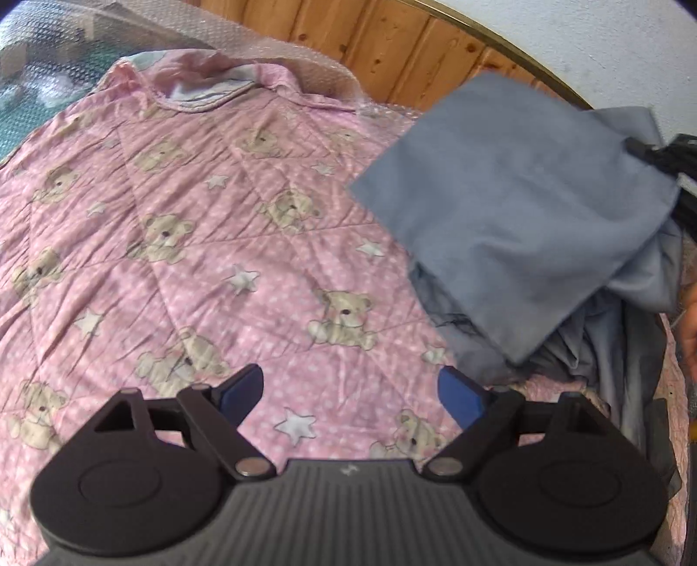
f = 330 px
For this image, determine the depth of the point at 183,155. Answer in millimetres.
295
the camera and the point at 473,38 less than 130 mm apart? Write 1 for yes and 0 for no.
0
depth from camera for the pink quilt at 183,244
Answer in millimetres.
244
